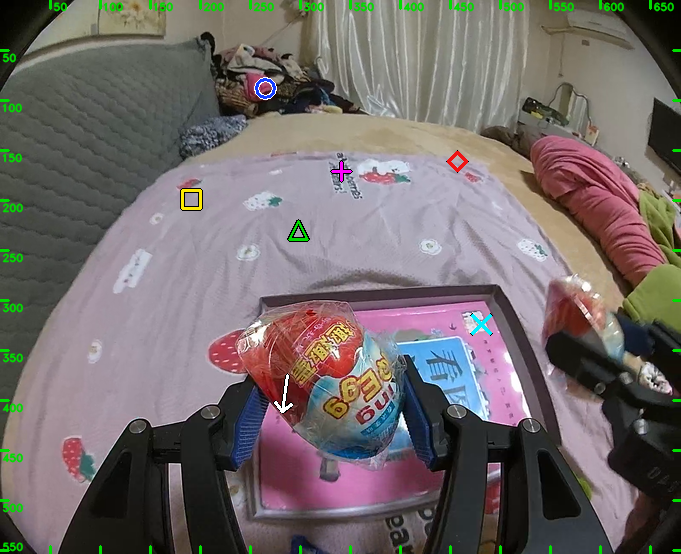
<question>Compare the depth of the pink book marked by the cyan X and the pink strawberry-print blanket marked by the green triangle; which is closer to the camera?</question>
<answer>The pink book.</answer>
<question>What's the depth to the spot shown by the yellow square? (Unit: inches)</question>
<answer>18.5 inches.</answer>
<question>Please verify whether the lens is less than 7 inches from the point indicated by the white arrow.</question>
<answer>Yes.</answer>
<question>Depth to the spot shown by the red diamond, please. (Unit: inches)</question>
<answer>26.7 inches.</answer>
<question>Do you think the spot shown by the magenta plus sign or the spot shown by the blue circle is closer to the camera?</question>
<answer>The spot shown by the magenta plus sign.</answer>
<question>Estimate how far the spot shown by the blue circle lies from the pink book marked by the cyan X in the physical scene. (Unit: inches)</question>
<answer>58.7 inches.</answer>
